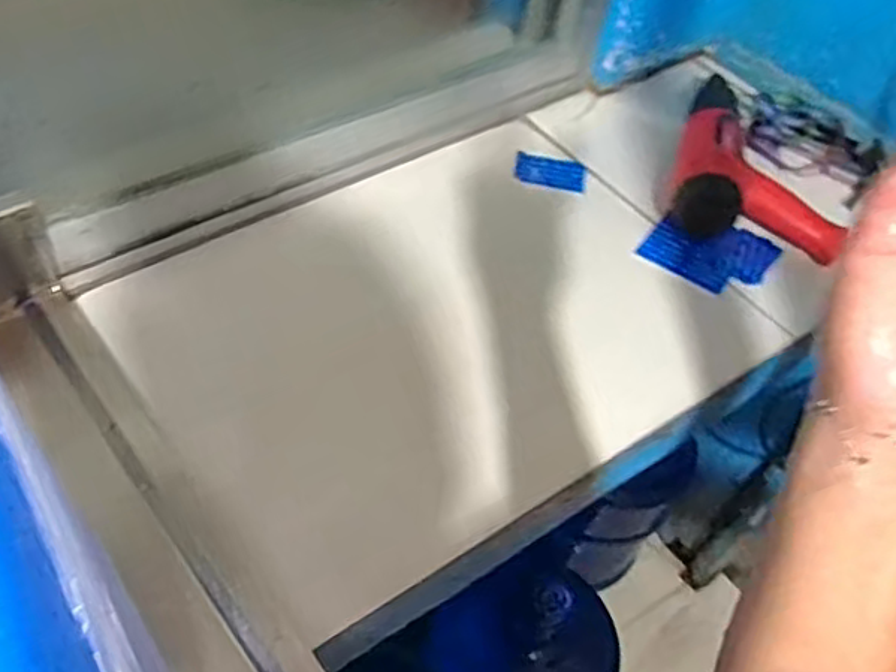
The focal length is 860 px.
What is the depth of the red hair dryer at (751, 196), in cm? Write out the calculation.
Opposite edges: (693, 95), (830, 265)
Physical span ≈ 23.6 cm
Span in pixels = √((830 − 693)² + (265 − 95)²) = 218 px
Depth = focal length × physical span ÷ span in pixels = 860 × 23.6 ÷ 218 = 93.1 cm
